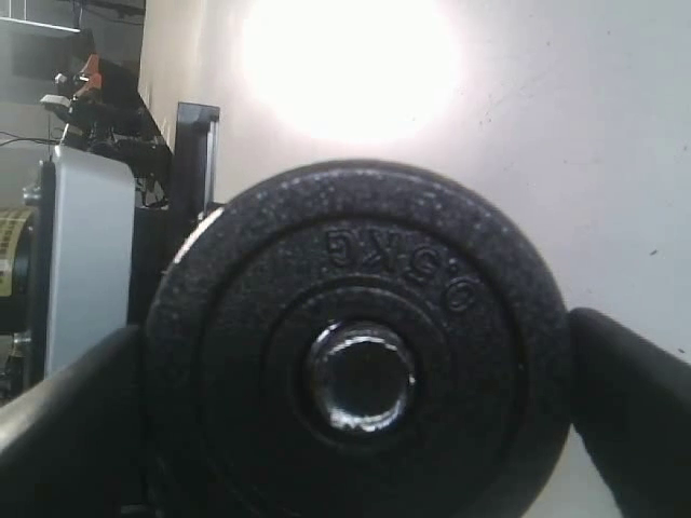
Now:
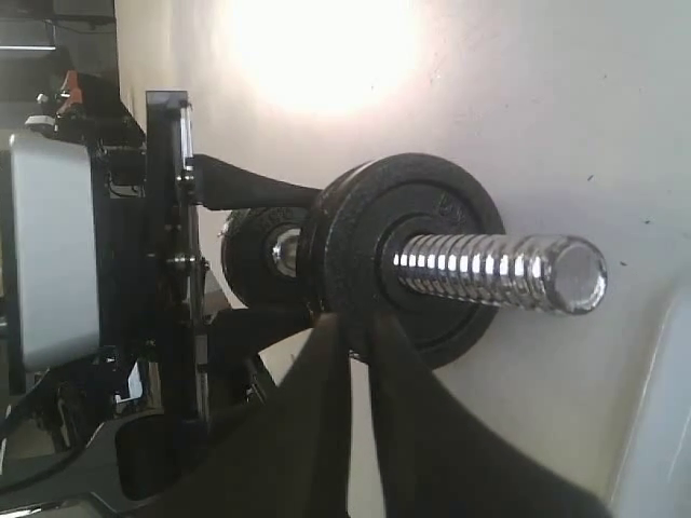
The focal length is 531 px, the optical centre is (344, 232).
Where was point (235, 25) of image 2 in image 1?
[271, 36]
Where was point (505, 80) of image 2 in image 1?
[566, 133]
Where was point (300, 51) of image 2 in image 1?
[338, 72]
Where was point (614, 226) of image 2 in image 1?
[678, 306]
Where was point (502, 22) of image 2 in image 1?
[570, 73]
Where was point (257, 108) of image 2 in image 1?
[282, 122]
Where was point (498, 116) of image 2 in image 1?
[553, 169]
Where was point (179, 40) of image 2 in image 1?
[209, 43]
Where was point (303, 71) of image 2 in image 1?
[338, 93]
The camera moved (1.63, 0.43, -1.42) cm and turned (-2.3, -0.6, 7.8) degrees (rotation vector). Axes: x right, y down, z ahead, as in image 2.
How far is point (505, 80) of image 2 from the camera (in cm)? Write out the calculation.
In image 1: (566, 133)
Lens distortion: small
Without the rotation = (566, 133) rotated by (2.3, 0.6, -7.8) degrees = (557, 80)
Shift in x = 557 - 505 = 52 px
Pixels from centre = 557 - 344 = 213 px
Depth = (focal length * move right - pixels from centre * move ahead) / shift = (531 * 1.63 - 213 * (-1.42)) / 52 = (865.53 - (-302.46)) / 52 = 1167.99 / 52 = 22.5 cm
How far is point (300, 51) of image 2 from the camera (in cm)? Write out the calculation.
In image 1: (338, 72)
Lens distortion: small
Without the rotation = (338, 72) rotated by (2.3, 0.6, -7.8) degrees = (320, 51)
Shift in x = 320 - 300 = 20 px
Pixels from centre = 320 - 344 = -24 px
Depth = (focal length * move right - pixels from centre * move ahead) / shift = (531 * 1.63 - (-24) * (-1.42)) / 20 = (865.53 - 34.08) / 20 = 831.45 / 20 = 41.6 cm
